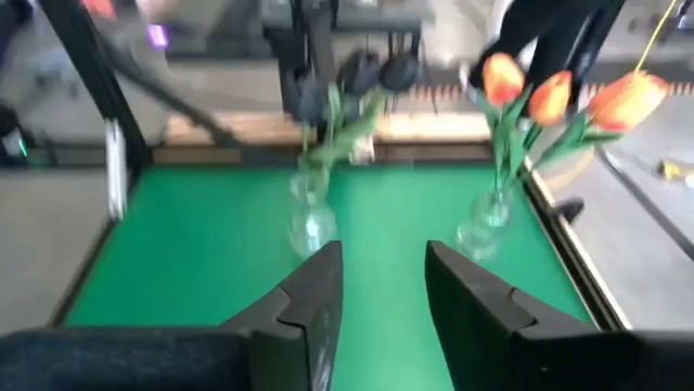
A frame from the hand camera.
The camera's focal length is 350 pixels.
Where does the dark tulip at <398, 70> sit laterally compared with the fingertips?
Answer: right by 3.2 centimetres
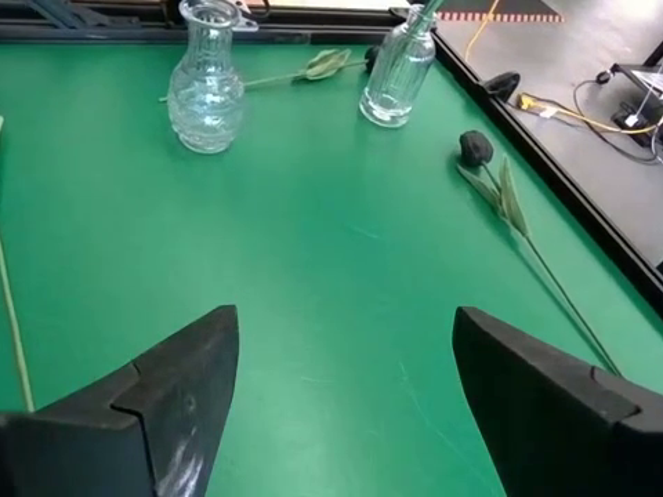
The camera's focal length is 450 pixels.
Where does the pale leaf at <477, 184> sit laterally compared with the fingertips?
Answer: right by 18.2 centimetres
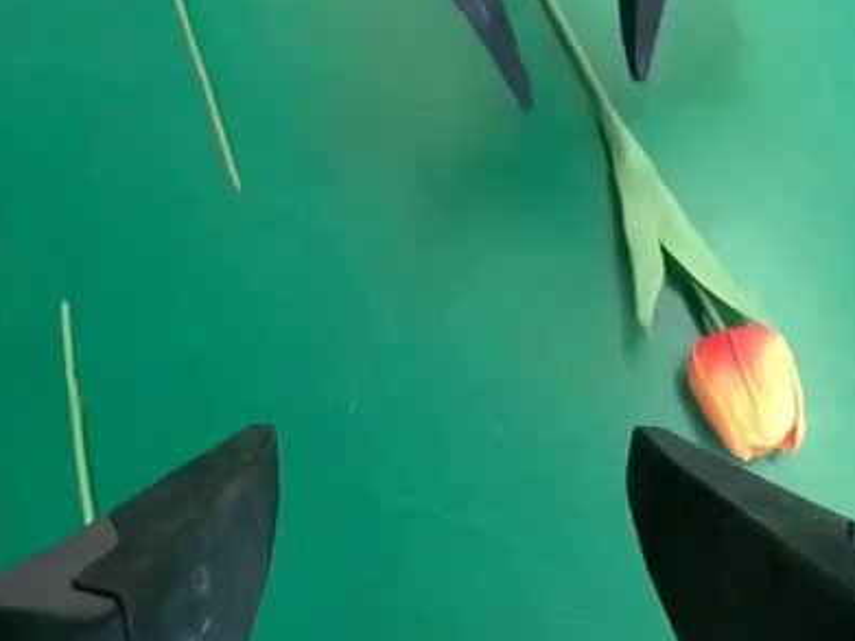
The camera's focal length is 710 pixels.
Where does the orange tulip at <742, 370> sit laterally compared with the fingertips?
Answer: right by 10.8 centimetres
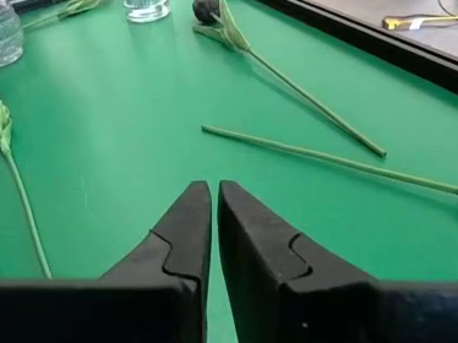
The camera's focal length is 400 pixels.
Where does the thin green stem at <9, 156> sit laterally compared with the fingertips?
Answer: left by 15.3 centimetres
